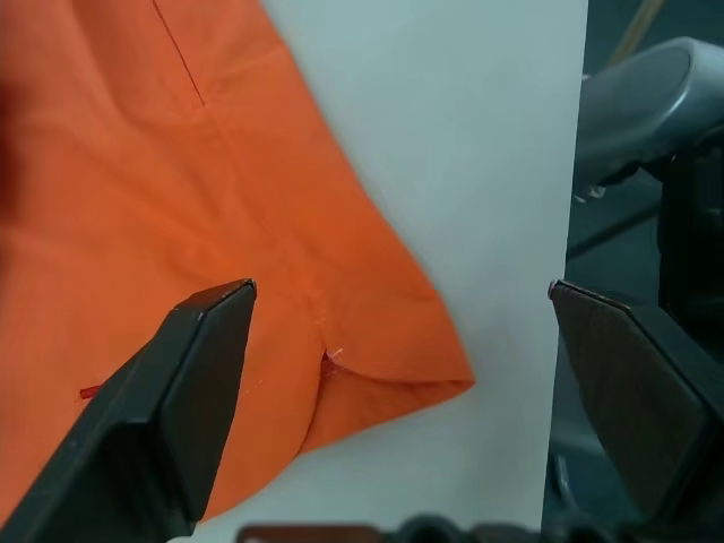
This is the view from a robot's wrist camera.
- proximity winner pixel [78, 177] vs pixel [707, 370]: Pixel [707, 370].
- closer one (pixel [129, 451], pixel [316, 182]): Pixel [129, 451].
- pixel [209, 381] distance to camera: 7.2 cm.
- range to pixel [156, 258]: 17.3 cm.
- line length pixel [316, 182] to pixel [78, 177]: 10.1 cm.
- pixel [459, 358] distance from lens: 14.9 cm.
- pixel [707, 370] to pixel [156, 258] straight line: 17.1 cm.
